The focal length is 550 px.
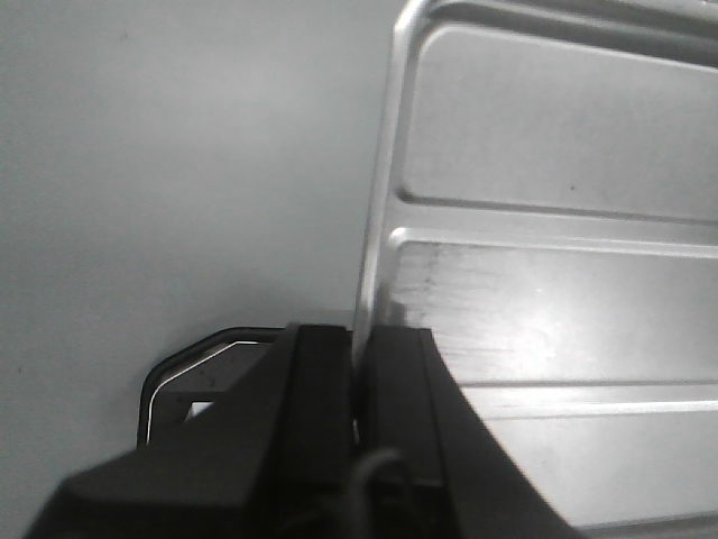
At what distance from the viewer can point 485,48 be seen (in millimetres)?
142

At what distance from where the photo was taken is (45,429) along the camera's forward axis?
964mm

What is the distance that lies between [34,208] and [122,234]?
0.502 feet

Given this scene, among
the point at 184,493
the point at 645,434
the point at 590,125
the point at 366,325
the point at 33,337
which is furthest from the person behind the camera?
the point at 33,337

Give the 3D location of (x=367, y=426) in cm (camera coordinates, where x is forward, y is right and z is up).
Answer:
(9.3, 0.4, -3.0)

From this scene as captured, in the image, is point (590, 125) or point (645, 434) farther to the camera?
point (645, 434)

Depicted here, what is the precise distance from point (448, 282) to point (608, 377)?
0.225ft

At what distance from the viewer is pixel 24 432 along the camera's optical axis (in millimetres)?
964

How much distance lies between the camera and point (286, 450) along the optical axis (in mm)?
84

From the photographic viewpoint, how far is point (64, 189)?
3.096 ft

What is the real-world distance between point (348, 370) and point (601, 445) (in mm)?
123

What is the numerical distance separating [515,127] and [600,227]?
0.042 m

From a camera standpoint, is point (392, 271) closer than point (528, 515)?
No

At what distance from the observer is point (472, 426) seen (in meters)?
0.088

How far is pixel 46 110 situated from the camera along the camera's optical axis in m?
1.008

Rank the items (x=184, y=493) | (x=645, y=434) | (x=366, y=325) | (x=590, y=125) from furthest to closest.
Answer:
(x=645, y=434), (x=590, y=125), (x=366, y=325), (x=184, y=493)

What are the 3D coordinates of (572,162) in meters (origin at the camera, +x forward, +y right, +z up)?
(0.156, 0.063, 0.023)

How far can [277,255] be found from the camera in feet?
3.326

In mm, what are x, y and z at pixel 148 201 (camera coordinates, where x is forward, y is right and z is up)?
(959, -341, 75)

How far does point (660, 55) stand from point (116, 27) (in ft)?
3.442

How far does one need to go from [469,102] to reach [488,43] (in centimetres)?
1.5

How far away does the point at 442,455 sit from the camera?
0.080 meters
